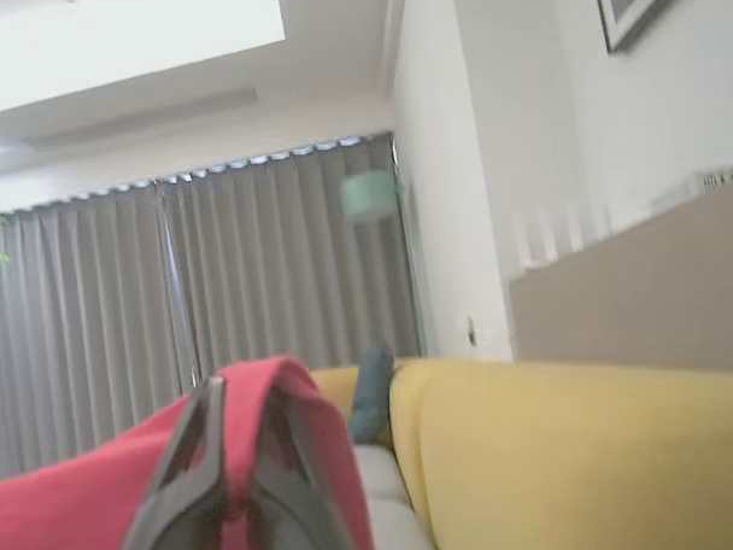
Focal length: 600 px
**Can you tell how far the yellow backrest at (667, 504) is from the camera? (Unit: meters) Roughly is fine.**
Depth: 0.48 meters.

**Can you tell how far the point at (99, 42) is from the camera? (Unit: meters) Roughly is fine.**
Depth: 2.79 meters.

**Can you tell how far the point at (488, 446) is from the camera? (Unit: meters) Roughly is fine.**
Depth: 0.80 meters.

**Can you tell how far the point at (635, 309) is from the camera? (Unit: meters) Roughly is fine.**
Depth: 1.08 meters.

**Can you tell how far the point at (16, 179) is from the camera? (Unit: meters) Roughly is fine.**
Depth: 3.81 meters.

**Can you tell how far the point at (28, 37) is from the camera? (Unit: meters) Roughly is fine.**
Depth: 2.61 meters.

